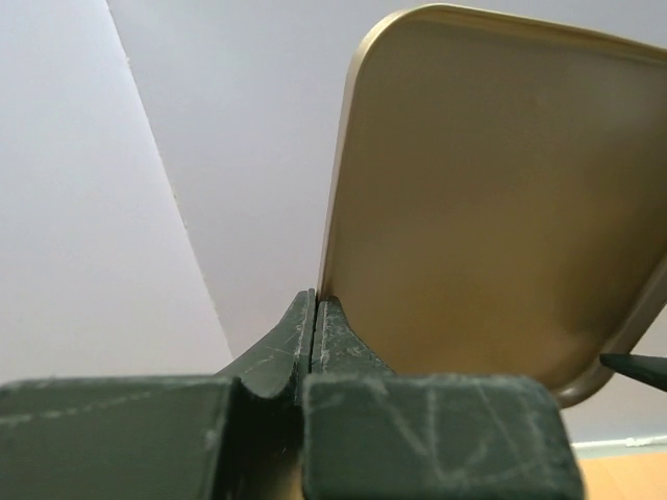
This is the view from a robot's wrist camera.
In this image, the depth of pixel x=546, y=34 is roughly 4.8 inches.
The vector from pixel x=546, y=34 to pixel x=440, y=217 has a length of 2.5 inches.
Measured from the camera, pixel x=440, y=217 is 5.5 inches away.
